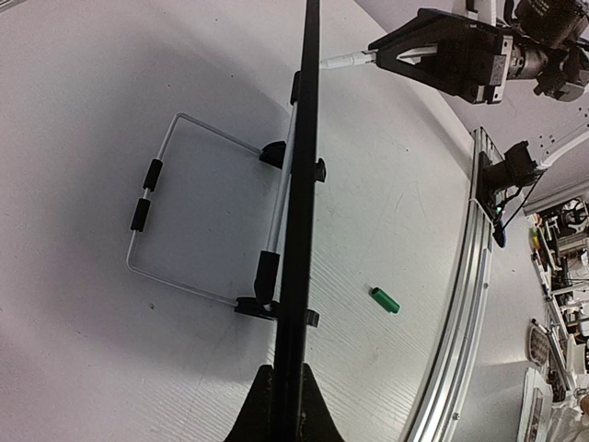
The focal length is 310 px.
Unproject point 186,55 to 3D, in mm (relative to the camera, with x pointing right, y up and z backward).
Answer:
(-116, 185, -320)

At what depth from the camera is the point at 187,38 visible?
0.329m

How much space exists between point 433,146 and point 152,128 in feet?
1.659

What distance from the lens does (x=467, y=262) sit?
0.471m

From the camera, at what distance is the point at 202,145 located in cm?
29.3

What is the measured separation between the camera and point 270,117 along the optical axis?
0.352 metres

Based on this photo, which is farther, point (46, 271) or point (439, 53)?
point (439, 53)

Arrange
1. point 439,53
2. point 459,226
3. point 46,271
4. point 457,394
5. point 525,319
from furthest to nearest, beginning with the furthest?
1. point 525,319
2. point 459,226
3. point 457,394
4. point 439,53
5. point 46,271

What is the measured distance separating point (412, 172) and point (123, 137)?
418 millimetres

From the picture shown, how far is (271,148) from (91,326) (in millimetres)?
237

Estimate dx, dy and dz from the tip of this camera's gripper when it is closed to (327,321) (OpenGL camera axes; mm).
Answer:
(40, -55, -207)

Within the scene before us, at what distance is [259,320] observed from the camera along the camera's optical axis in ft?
0.868

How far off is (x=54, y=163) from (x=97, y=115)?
6.2cm

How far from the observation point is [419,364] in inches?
13.77

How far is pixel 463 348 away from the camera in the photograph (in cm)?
39.4

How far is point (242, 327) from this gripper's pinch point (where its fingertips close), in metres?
0.171

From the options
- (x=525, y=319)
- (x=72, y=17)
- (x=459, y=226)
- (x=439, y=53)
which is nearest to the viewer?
(x=439, y=53)

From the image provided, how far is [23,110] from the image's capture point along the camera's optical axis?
20.4 centimetres

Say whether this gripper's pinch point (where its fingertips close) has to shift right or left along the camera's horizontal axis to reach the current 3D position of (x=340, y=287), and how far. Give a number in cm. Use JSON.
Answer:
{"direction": "right", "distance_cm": 5.6}

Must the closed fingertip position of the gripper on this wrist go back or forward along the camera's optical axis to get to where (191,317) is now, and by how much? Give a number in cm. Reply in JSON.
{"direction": "forward", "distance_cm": 14.2}

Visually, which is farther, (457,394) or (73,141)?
(457,394)

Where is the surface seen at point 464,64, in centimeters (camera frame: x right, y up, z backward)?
(14.6, 12.3, -20.9)

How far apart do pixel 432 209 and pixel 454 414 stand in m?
0.322

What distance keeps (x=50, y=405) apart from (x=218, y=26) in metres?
0.452

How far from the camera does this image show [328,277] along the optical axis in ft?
1.047

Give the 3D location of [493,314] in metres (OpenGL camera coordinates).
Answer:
(0.396, -0.189, -0.489)

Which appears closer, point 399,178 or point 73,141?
point 73,141
